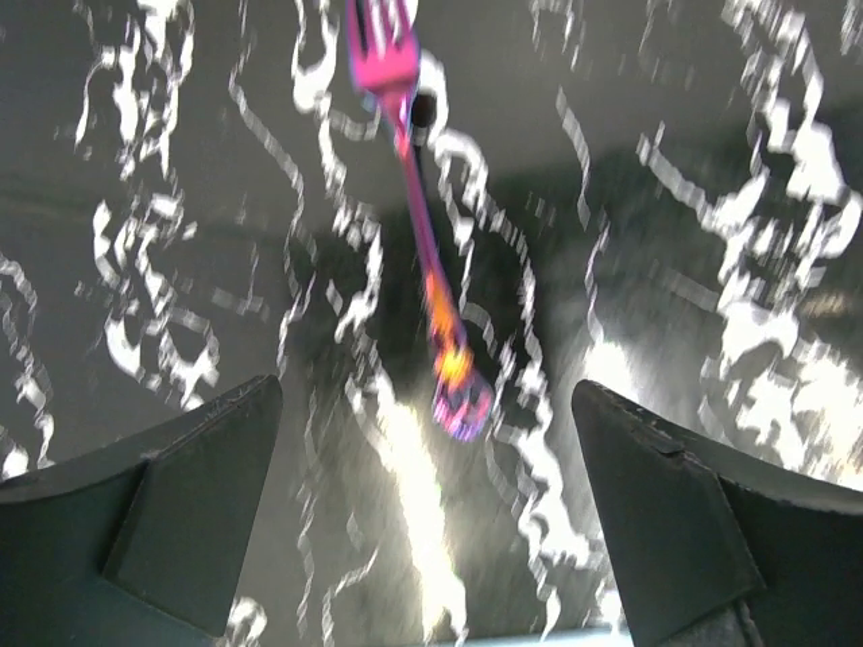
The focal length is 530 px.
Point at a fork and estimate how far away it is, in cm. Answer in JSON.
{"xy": [384, 68], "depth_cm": 20.3}
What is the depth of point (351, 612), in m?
0.246
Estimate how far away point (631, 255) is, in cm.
21.7
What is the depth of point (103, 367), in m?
0.250
